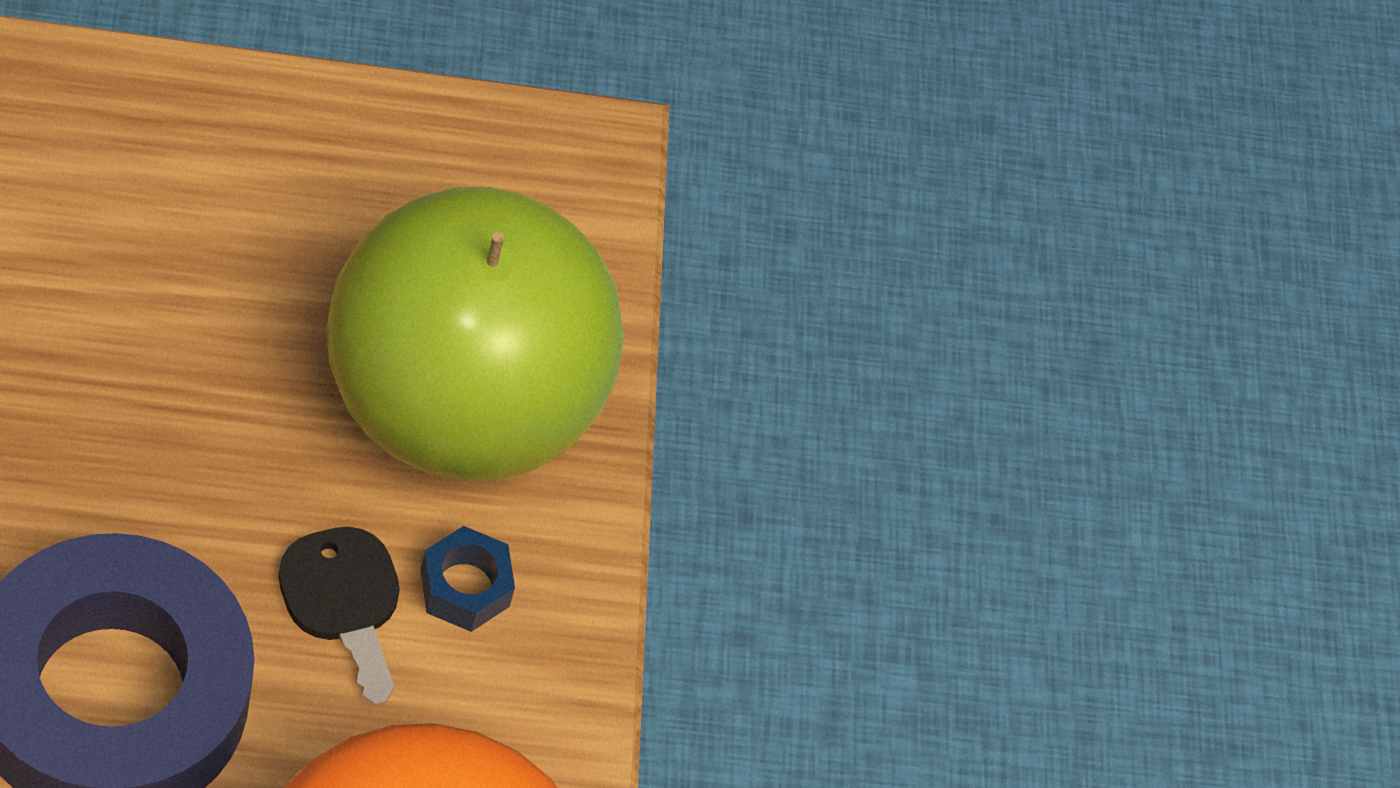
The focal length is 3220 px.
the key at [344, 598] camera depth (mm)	727
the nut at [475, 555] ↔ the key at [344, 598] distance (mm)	32
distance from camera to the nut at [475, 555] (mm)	736
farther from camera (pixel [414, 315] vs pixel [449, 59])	pixel [449, 59]
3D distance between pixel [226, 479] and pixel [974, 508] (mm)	1101
